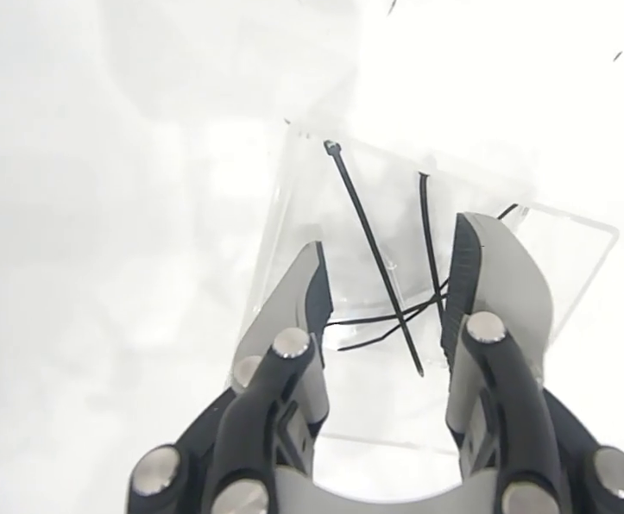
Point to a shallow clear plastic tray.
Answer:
(570, 262)

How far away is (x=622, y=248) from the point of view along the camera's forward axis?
0.452 ft

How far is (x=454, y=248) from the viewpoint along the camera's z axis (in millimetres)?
111

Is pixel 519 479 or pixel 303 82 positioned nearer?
pixel 519 479

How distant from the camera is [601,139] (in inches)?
4.70

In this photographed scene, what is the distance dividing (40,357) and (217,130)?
0.377 ft

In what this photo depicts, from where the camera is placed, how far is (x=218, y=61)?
12.1 centimetres

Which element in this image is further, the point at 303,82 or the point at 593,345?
the point at 593,345

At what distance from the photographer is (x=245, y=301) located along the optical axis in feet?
0.523

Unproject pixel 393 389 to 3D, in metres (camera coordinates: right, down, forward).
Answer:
(0.039, 0.061, 0.176)

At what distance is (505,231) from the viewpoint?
10.1cm

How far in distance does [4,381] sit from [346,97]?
17.2 centimetres

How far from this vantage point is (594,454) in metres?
0.061

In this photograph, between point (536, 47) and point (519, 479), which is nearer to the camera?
point (519, 479)

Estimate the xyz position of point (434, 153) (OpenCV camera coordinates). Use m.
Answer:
(0.044, -0.037, 0.127)

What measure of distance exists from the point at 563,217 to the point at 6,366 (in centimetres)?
22.3

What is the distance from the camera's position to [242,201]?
0.463 feet

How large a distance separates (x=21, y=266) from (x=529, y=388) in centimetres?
16.6
